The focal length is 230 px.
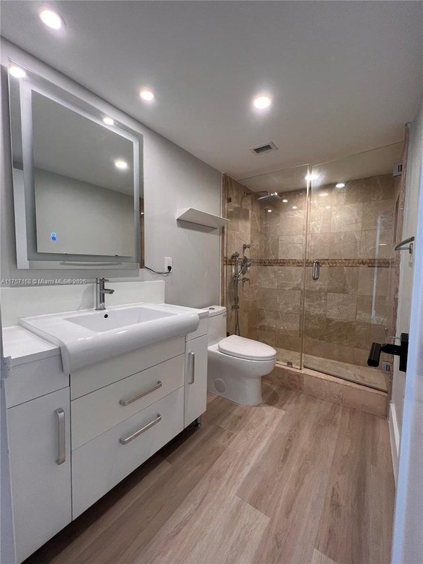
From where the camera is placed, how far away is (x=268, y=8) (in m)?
0.92

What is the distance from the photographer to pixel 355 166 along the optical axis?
2.21m

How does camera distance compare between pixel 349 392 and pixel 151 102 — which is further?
pixel 349 392

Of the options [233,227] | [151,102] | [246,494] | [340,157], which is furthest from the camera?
[233,227]

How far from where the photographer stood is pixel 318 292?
8.78ft

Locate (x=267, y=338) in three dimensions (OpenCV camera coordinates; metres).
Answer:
(0.70, 0.71, 2.93)

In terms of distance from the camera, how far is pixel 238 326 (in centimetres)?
269

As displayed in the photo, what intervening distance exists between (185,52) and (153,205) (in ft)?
2.89

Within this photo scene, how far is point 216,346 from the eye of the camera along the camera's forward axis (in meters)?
2.10

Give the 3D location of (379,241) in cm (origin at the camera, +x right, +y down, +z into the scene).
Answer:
(165, -40, 230)

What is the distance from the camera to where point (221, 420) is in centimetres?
173

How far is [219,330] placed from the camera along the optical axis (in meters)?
2.21

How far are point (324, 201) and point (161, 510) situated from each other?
286 cm

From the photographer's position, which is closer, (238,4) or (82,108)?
(238,4)

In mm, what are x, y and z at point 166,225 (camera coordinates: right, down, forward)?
(-361, -448, 1863)

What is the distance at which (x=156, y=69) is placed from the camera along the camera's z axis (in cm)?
120

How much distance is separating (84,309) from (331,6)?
5.84 feet

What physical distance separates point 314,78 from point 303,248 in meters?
1.67

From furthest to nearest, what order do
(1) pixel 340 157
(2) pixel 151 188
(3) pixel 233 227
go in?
1. (3) pixel 233 227
2. (1) pixel 340 157
3. (2) pixel 151 188

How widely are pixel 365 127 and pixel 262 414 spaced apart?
2.24 m

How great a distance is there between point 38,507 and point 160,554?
1.69 ft

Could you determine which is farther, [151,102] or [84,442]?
[151,102]

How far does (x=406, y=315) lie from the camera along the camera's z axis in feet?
4.53
